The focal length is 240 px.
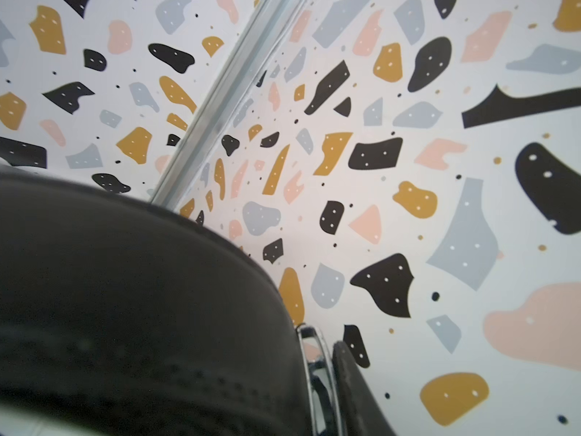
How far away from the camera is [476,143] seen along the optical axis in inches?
6.13

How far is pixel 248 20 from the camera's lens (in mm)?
322

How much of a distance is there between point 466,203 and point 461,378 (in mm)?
95

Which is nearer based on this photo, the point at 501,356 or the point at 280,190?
the point at 501,356

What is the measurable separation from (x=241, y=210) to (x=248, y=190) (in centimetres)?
2.5

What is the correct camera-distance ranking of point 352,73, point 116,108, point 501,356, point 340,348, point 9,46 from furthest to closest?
point 116,108, point 9,46, point 352,73, point 501,356, point 340,348

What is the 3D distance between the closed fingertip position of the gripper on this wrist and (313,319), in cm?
10.8

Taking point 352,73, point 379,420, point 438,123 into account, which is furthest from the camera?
point 352,73

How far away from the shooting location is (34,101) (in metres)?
0.296

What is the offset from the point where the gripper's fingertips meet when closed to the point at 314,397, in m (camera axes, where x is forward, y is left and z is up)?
(-0.028, -0.003, 0.004)

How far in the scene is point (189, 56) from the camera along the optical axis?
0.323 meters

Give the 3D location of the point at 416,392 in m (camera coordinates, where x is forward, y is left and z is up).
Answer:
(0.143, -0.075, -0.097)

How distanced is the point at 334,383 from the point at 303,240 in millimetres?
159

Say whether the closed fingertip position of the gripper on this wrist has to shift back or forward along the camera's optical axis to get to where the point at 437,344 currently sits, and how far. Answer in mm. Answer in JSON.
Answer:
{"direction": "forward", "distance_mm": 47}

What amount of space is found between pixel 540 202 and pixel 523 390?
0.091 m

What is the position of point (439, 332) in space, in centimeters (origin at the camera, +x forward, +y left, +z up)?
(14.3, -8.9, -6.4)

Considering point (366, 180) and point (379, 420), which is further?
point (366, 180)

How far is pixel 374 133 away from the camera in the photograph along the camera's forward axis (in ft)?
0.676

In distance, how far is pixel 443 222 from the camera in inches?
6.16

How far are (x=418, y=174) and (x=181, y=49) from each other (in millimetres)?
322

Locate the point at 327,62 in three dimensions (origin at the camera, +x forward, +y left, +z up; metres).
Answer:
(0.263, -0.041, 0.157)

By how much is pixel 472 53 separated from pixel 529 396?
20.0 cm

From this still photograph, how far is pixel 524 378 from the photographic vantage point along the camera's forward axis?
0.385 ft

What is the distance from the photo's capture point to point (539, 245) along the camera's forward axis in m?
0.125

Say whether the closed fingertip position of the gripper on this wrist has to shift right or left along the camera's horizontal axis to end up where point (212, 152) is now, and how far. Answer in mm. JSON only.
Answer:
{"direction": "left", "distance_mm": 124}

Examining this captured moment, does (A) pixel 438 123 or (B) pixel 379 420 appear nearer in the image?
(B) pixel 379 420

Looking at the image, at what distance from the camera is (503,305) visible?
128 mm
